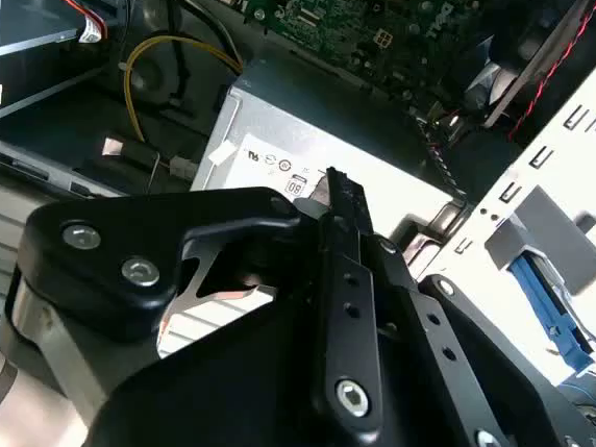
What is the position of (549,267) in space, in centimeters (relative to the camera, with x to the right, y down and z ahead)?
(22.9, 4.0, 36.7)

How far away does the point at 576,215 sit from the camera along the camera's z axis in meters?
0.389

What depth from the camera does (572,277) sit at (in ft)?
0.911

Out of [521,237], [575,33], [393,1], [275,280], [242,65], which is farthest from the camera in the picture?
[521,237]

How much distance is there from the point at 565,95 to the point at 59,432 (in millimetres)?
511

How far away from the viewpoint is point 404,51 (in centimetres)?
31.1

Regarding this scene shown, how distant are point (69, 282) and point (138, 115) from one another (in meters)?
0.317

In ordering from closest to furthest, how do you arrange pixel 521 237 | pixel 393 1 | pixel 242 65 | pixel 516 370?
pixel 516 370 → pixel 393 1 → pixel 242 65 → pixel 521 237

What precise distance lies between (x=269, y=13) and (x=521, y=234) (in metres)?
0.294

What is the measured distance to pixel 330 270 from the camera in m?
0.092

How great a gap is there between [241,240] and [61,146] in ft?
0.635

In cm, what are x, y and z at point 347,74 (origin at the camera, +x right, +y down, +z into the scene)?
(3.9, -11.8, 32.6)

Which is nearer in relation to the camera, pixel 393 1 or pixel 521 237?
pixel 393 1

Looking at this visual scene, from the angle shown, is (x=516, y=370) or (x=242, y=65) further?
(x=242, y=65)

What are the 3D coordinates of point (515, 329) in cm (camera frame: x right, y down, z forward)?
(25.9, 12.7, 48.3)

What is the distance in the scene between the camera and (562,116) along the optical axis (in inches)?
7.11

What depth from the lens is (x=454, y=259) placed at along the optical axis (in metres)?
0.228

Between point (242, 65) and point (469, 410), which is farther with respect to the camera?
point (242, 65)

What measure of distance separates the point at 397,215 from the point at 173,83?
22.7 centimetres

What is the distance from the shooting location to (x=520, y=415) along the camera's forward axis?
8.4cm

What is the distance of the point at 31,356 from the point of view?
0.277 ft

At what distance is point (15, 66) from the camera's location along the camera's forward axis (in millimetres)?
222

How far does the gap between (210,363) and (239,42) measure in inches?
12.04
